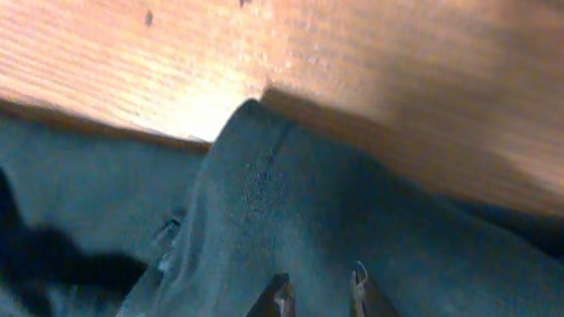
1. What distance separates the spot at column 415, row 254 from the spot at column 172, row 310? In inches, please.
3.2 in
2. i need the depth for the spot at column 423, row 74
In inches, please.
5.8 in
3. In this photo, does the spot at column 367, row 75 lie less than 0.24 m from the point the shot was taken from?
yep
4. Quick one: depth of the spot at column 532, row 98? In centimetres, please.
14.3 cm
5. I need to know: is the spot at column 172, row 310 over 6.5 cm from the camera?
yep
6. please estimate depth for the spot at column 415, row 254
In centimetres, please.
12.7 cm
